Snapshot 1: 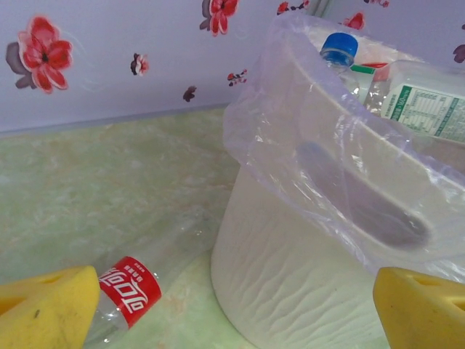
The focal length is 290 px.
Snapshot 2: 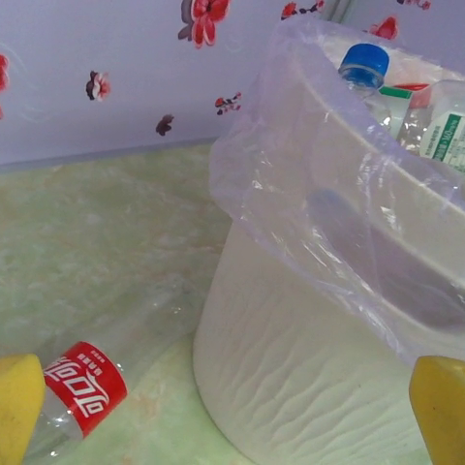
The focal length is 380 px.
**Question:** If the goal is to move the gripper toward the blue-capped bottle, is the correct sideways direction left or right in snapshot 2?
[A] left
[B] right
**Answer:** [B]

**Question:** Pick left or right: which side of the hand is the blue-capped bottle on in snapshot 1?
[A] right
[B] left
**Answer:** [A]

